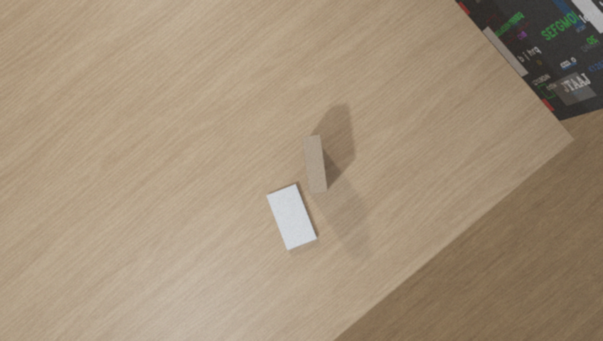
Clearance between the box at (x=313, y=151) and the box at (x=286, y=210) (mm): 15
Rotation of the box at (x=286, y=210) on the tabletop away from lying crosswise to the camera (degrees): 69
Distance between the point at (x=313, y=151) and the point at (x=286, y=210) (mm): 145
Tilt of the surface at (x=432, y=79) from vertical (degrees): 90
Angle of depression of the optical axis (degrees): 87
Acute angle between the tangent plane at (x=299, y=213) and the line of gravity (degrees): 90
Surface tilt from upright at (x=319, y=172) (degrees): 90
